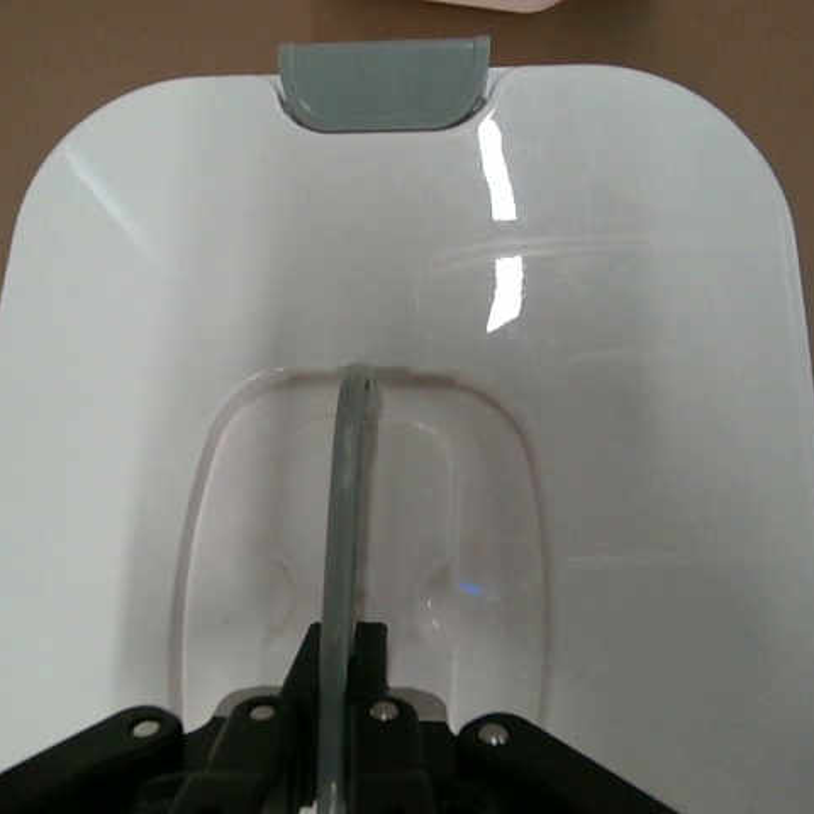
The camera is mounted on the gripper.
Input: The grey clip, length end to end?
Output: roughly 6.3 cm
Input: To pick up the grey clip, how wide is it across?
Output: roughly 2.6 cm
